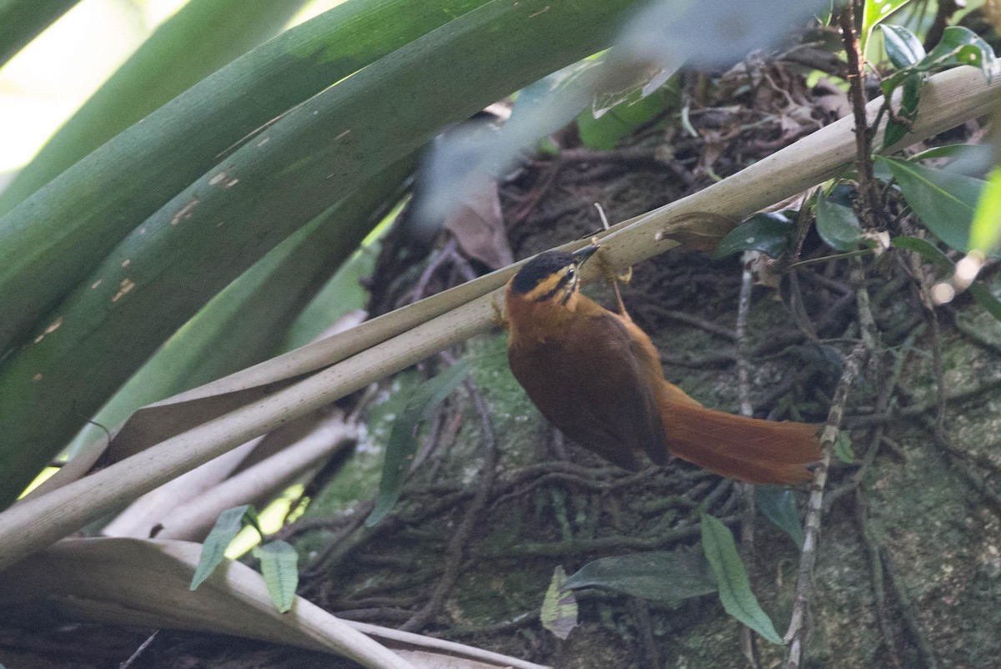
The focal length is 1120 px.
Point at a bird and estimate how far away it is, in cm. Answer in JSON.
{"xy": [627, 384], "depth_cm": 46.1}
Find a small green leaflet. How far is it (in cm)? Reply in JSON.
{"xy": [409, 435], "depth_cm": 45.2}
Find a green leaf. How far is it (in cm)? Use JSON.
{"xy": [259, 305], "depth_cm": 55.3}
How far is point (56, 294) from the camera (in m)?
0.43
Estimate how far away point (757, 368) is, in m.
0.48
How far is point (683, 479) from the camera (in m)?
0.46
